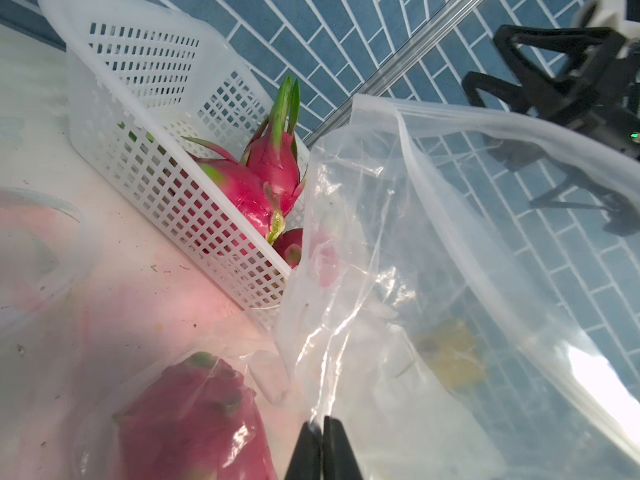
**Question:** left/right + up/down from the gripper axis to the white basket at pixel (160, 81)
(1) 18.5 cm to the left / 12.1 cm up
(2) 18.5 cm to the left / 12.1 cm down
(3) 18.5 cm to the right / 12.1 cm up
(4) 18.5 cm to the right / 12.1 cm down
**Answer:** (1)

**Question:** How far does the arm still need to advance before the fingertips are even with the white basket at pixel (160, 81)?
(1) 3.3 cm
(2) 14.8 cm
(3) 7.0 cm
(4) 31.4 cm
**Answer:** (4)

